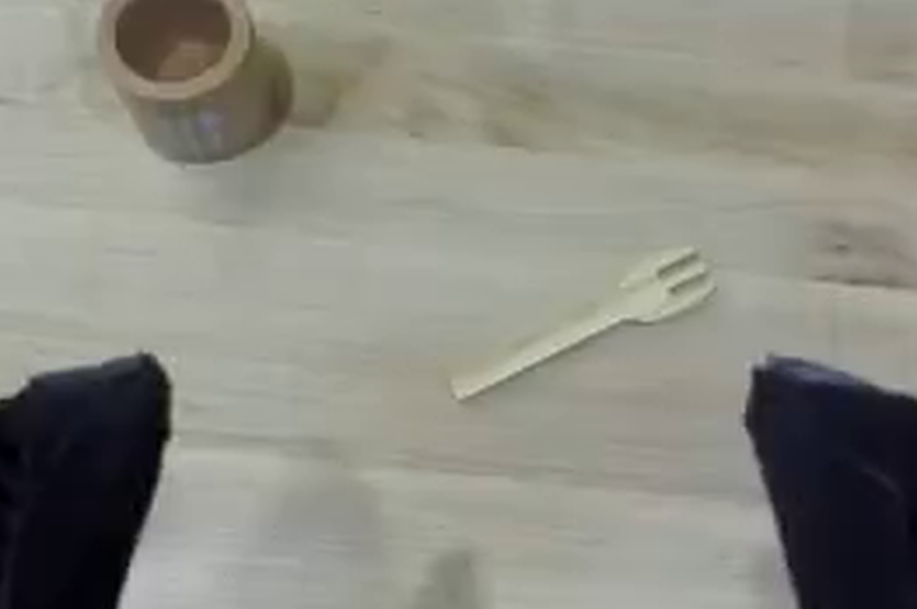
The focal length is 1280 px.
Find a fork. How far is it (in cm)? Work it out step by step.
Location: (666, 285)
Endpoints: (452, 393), (706, 266)
Span in pixels = sqrt((706 - 452)^2 + (393 - 266)^2) = 284 px
True span: about 11.2 cm
Distance from the camera = focal length * true span / span in pixels = 1280 * 11.2 / 284 = 50.5 cm
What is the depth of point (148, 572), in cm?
47.3
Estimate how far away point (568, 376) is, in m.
0.495
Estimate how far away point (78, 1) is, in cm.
54.7
